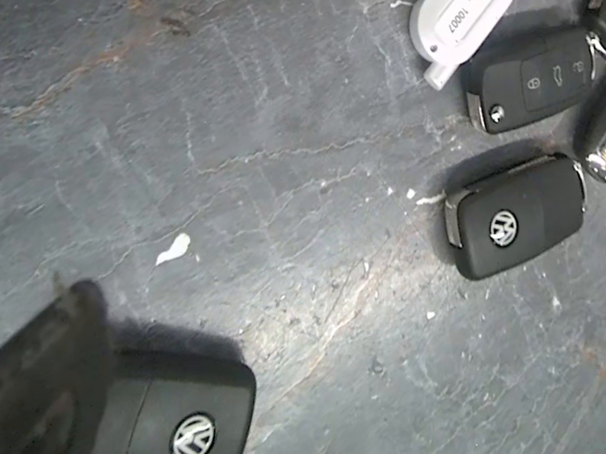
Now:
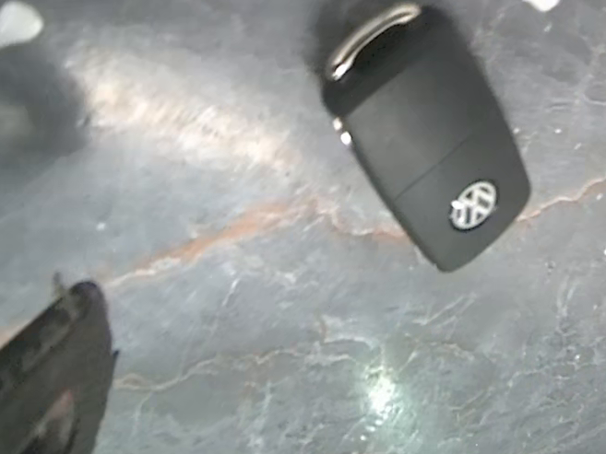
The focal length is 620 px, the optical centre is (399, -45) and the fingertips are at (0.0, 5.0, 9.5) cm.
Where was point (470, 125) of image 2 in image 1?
[141, 393]
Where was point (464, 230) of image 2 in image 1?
out of view
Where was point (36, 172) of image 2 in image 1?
out of view
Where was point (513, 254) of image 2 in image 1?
[329, 395]
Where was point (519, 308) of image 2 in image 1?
[379, 418]
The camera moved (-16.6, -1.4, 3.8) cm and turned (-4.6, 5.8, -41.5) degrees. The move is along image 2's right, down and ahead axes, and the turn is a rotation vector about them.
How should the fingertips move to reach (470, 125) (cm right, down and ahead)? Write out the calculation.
Match in image 1: (141, 393)
Lens distortion: small
Without the rotation = (141, 393) rotated by (4.6, -5.8, 41.5) degrees = (-141, 48)
Shift in x = -141 - 470 = -611 px
Pixels from centre = -141 - 399 = -540 px
Depth = (focal length · move right - pixels from centre · move ahead) / shift = (620 · (-16.6) - (-540) · 3.8) / (-611) = (-10292 - (-2052)) / (-611) = -8240 / (-611) = 13.5 cm
Right of the camera ≈ 1.5 cm
Down from the camera ≈ 3.5 cm
Offset = (right, down, depth) - fingertips = (1.5, 3.5, 13.5) - (0.0, 5.0, 9.5) = (1.5, -1.5, 4.0) cm
If I closed now, would that point be between the fingertips? no
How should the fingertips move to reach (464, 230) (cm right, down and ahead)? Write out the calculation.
Match in image 1: out of view, so can't triangulate
Depth ≈ 14.6 cm
Right of the camera ≈ 1.5 cm
Down from the camera ≈ 6.1 cm
Offset = (right, down, depth) - fingertips = (1.5, 6.1, 14.6) - (0.0, 5.0, 9.5) = (1.5, 1.1, 5.1) cm
If I closed now, would that point be between the fingertips? no
